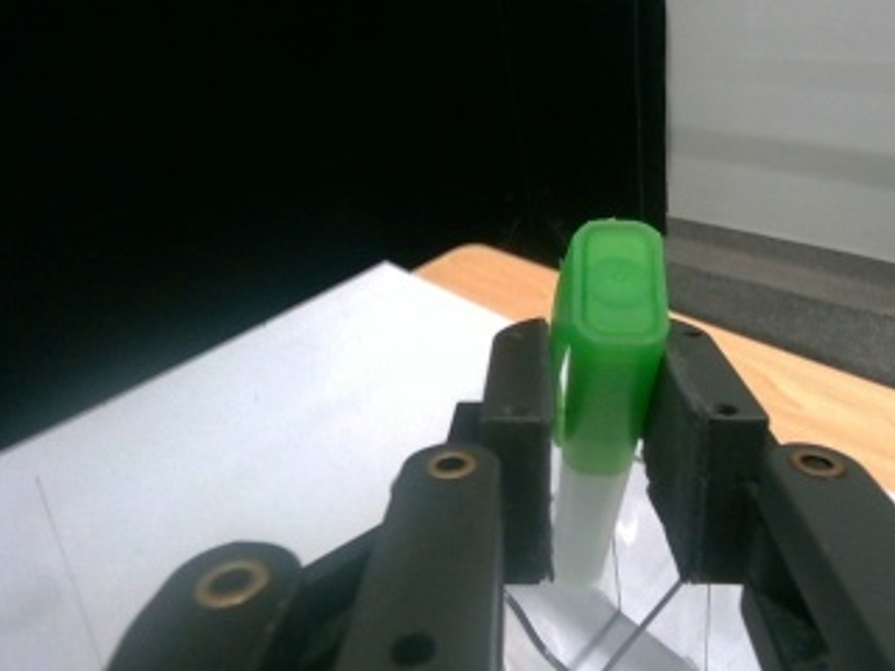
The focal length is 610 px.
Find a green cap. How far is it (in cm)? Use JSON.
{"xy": [611, 320], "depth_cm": 9.0}
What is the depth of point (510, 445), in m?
0.077
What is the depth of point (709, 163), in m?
1.705
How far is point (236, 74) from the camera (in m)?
0.815
